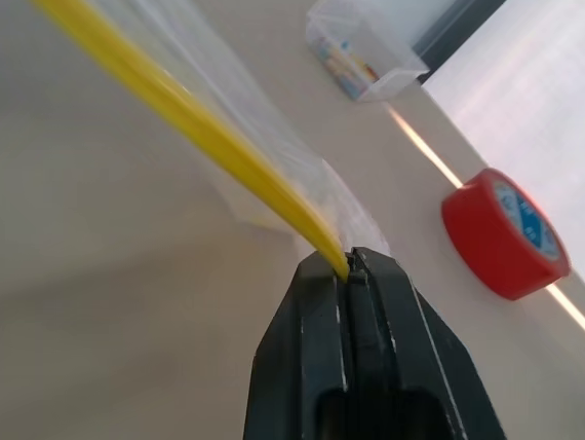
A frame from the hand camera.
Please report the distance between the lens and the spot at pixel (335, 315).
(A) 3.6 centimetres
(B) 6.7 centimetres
(B)
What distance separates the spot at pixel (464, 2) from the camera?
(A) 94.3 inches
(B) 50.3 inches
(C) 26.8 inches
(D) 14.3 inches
(C)
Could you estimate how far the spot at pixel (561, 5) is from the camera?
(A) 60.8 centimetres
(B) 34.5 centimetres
(A)
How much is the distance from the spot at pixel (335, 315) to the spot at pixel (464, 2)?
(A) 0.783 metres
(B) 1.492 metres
(A)
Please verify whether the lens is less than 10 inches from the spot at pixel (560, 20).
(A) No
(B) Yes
(A)
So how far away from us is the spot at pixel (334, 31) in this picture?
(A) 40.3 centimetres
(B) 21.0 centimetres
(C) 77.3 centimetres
(A)
